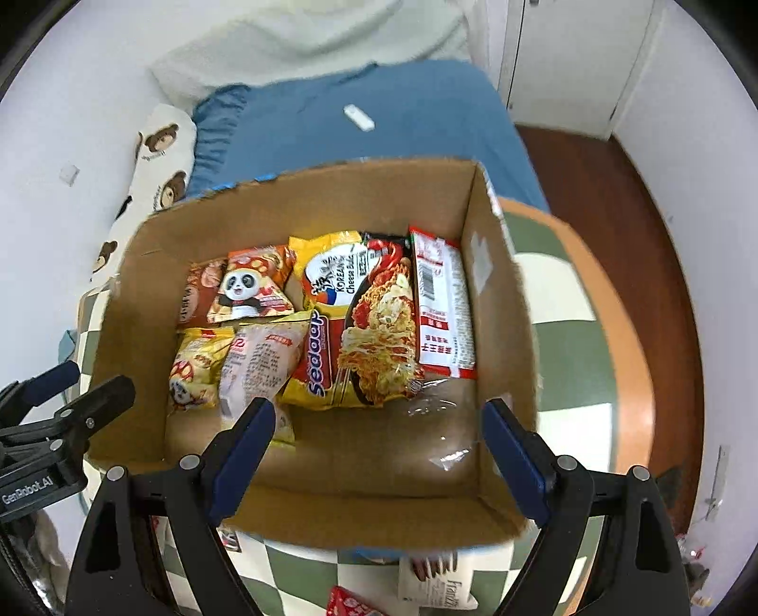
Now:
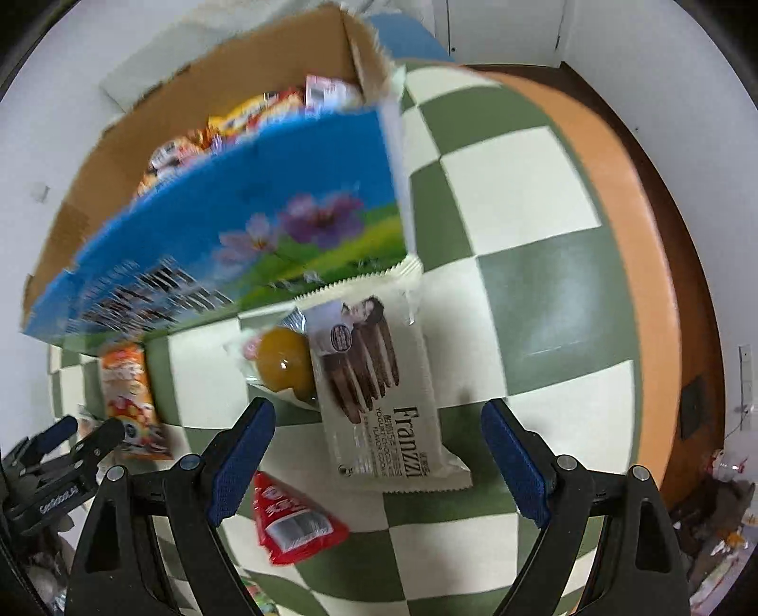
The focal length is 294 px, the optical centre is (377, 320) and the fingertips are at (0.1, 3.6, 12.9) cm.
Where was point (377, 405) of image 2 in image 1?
[438, 577]
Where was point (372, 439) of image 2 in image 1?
[430, 590]
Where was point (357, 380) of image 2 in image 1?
[429, 562]
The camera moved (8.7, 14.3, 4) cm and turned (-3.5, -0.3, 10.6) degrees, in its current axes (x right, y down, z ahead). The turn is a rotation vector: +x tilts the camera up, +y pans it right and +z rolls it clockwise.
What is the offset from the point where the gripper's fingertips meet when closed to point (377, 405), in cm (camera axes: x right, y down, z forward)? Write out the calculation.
Same point in image 1: (438, 577)
Lens distortion: too large to triangulate
Estimated depth ≈ 13.5 cm
Right of the camera = (x − centre x) × depth ÷ focal length = (377 − 377) × 13.5 ÷ 294 = 0.0 cm
Down from the camera = (y − centre y) × depth ÷ focal length = (405 − 320) × 13.5 ÷ 294 = 3.9 cm
Offset = (right, down, depth) − fingertips = (0.0, 3.9, 13.5) − (0.1, 3.6, 12.9) = (-0.1, 0.3, 0.6) cm
Between the fingers? yes
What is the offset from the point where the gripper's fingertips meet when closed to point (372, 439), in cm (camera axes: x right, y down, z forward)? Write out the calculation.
Same point in image 1: (430, 590)
Lens distortion: too large to triangulate
Estimated depth ≈ 13.6 cm
Right of the camera ≈ -0.2 cm
Down from the camera ≈ 5.9 cm
Offset = (right, down, depth) − fingertips = (-0.2, 5.9, 13.6) − (0.1, 3.6, 12.9) = (-0.3, 2.3, 0.7) cm
Between the fingers? no
